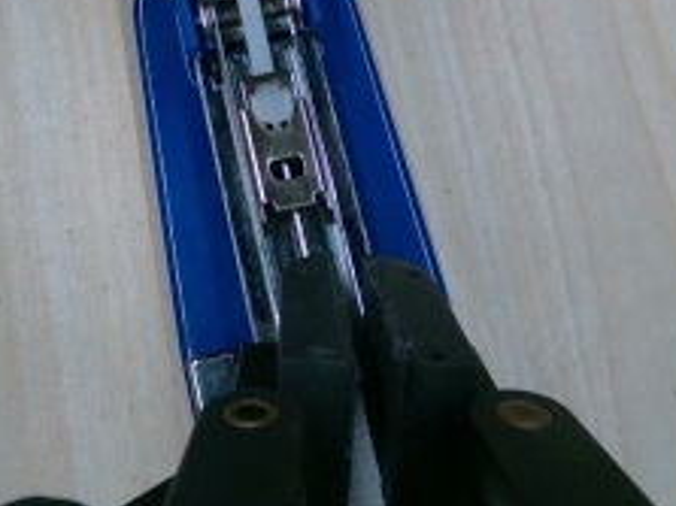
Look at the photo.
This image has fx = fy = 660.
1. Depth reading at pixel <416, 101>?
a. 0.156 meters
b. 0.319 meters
a.
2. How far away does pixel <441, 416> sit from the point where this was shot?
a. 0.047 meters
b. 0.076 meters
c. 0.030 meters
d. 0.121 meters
b.
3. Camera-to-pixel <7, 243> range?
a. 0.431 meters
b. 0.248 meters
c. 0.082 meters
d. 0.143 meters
d.
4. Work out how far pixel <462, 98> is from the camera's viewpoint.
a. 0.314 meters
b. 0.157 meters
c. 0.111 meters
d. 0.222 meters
b.
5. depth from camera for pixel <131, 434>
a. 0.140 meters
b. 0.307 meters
a.
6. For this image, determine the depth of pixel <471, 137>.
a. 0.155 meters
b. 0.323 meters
a.
